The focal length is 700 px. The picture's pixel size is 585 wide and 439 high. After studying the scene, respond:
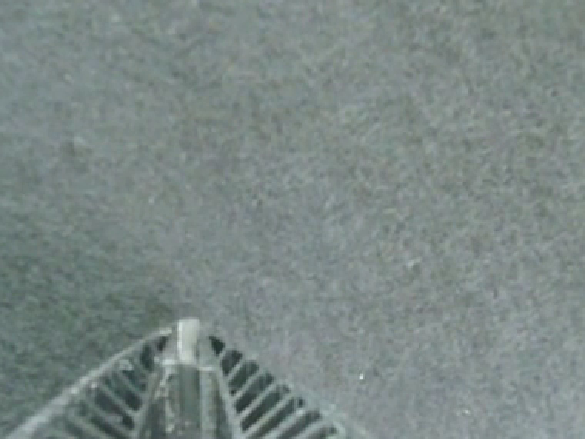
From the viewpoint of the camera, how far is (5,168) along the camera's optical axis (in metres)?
0.118

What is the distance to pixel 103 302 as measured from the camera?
0.120 metres

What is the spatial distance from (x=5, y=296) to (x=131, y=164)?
0.032m

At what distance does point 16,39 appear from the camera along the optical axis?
0.117 metres

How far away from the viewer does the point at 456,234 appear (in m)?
0.134

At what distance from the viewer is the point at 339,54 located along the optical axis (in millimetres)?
128

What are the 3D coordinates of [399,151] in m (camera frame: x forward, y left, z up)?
(0.131, -0.020, 0.012)

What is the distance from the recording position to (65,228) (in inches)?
4.71

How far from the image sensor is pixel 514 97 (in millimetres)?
134

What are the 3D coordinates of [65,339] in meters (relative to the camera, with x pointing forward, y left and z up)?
(0.119, 0.039, -0.021)

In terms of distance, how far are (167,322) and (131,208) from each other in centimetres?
2.1

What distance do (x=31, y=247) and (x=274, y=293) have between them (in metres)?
0.043

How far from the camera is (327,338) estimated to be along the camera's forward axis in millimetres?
128

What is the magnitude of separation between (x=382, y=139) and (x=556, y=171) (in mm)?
35

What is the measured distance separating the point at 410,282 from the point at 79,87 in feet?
0.227

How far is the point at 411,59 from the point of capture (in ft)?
0.426

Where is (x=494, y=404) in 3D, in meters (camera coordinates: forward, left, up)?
(0.136, -0.039, -0.036)

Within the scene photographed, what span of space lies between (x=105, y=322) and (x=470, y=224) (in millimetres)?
70
